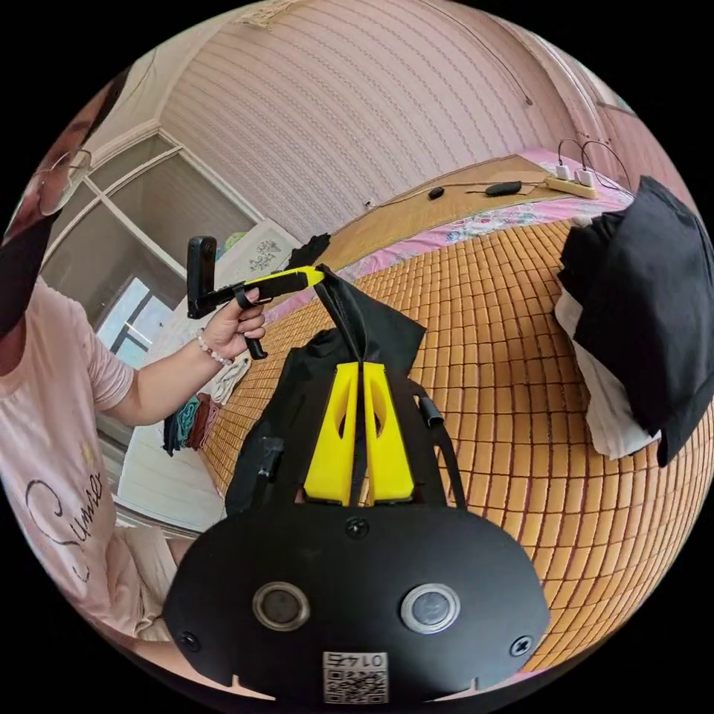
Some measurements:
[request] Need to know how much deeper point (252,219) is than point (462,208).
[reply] 1.022 m
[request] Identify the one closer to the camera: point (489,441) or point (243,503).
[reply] Point (489,441)
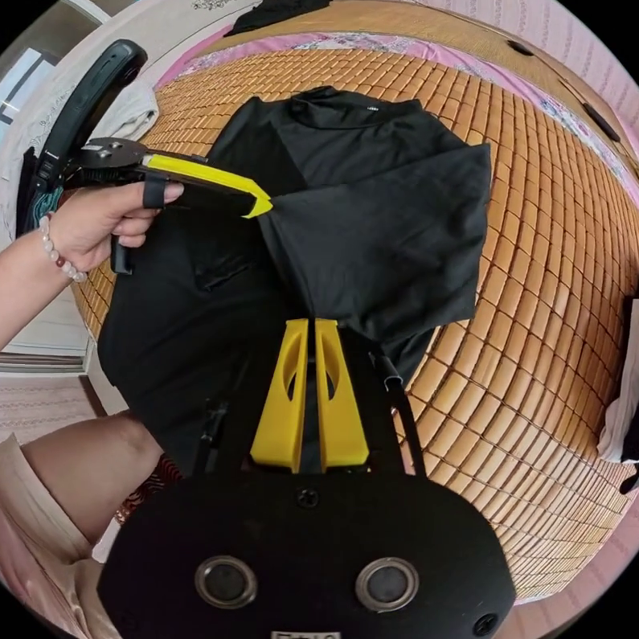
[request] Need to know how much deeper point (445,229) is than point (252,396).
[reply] 0.132 m
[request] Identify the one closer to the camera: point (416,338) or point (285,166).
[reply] Point (416,338)
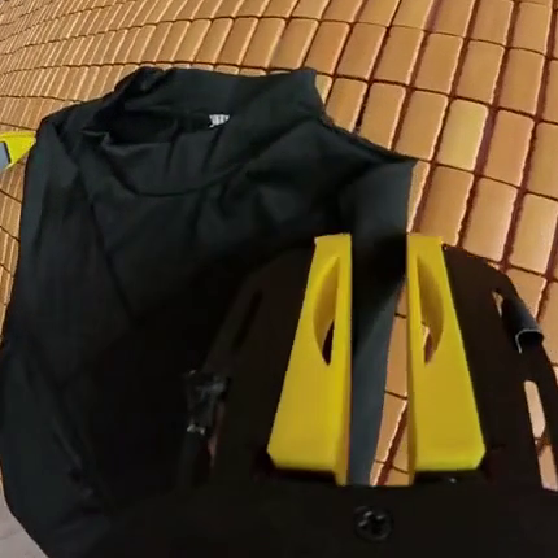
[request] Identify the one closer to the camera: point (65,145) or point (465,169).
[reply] Point (465,169)
